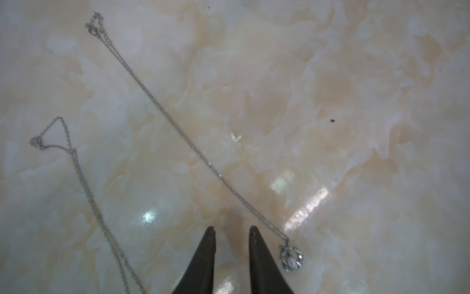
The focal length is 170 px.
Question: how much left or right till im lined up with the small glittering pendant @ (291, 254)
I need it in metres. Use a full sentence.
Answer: To be in line with the small glittering pendant @ (291, 254), the fingertips should slide 0.038 m to the right.

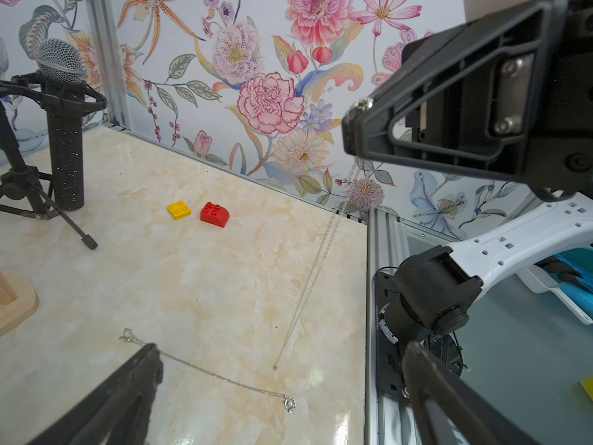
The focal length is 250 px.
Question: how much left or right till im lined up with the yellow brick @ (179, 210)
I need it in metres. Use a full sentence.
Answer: To be in line with the yellow brick @ (179, 210), the fingertips should slide 0.196 m to the left.

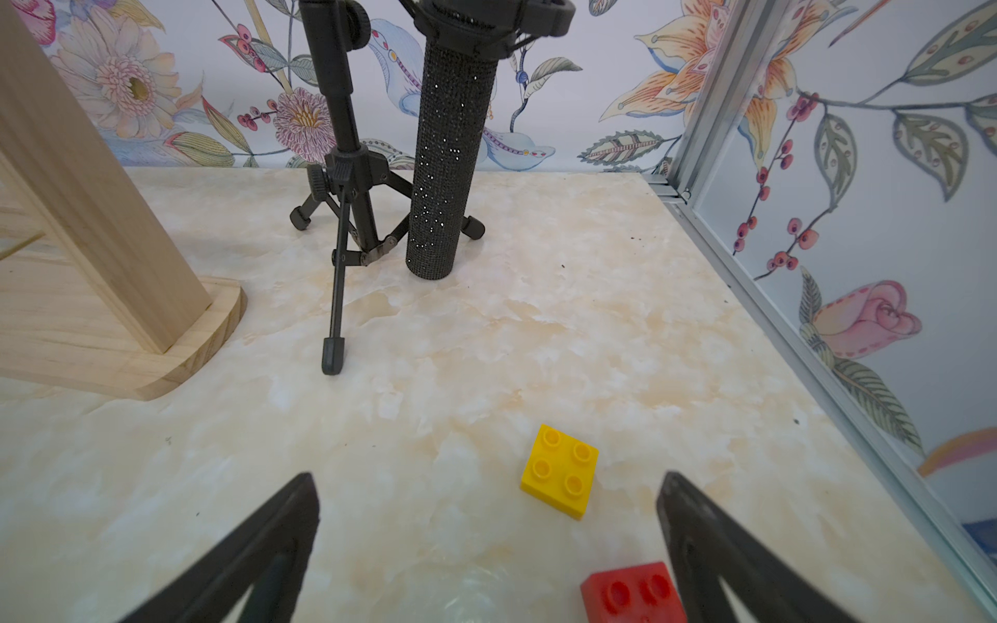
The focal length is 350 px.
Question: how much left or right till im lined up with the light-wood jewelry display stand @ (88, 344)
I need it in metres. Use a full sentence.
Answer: To be in line with the light-wood jewelry display stand @ (88, 344), the fingertips should slide 0.244 m to the left.

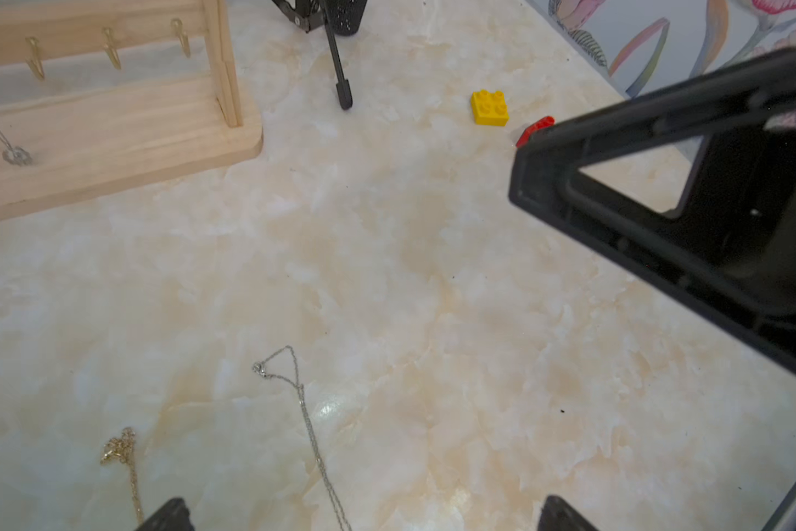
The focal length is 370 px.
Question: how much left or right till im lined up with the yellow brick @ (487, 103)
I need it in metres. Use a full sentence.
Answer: To be in line with the yellow brick @ (487, 103), the fingertips should slide 0.117 m to the right.

